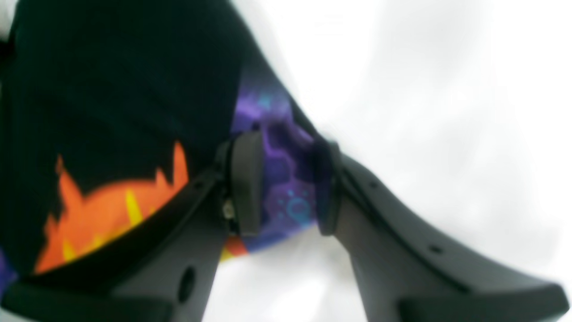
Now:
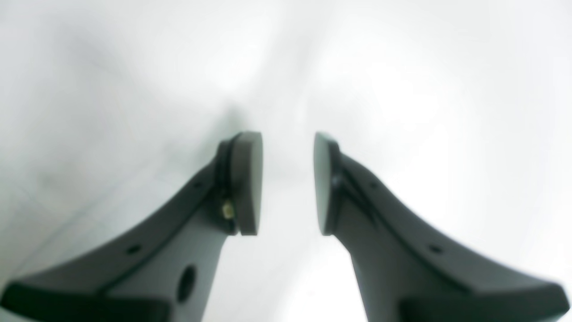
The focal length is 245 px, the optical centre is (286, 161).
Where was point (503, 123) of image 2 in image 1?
out of view
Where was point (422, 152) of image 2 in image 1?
[479, 186]
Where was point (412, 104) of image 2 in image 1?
[462, 98]
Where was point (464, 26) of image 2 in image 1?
out of view
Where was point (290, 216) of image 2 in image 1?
[242, 273]
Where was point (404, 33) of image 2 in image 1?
out of view
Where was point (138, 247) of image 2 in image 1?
on the gripper
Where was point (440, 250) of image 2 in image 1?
on the gripper
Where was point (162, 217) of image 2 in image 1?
on the gripper
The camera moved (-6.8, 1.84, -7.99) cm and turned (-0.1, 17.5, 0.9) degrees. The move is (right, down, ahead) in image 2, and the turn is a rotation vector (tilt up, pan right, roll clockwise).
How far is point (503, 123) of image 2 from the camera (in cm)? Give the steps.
Match in image 1: out of view, so can't triangulate
Depth by eye ~ 22.7 cm
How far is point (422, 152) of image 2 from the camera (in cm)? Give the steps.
Match in image 1: (479, 186)
Lens distortion: small
Without the rotation = (479, 186) rotated by (0.1, -17.5, -0.9) degrees = (379, 180)
Shift in x = 379 - 422 = -43 px
Pixels from centre = 379 - 286 = 93 px
Depth = (focal length * move right - pixels from centre * move ahead) / shift = (245 * (-6.8) - 93 * (-7.99)) / (-43) = (-1666 - (-743.07)) / (-43) = -922.93 / (-43) = 21.5 cm
